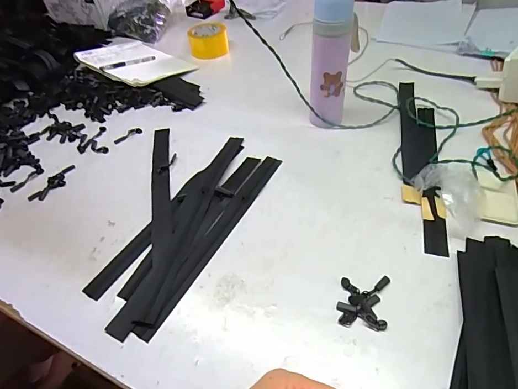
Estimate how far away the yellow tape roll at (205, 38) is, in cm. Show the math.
Edges: (188, 40), (228, 40)
True size: about 10.8 cm
Apparent size = 228 - 188 = 40 px
Focal length: about 350 px
Distance = focal length * true size / apparent size = 350 * 10.8 / 40 = 94.5 cm
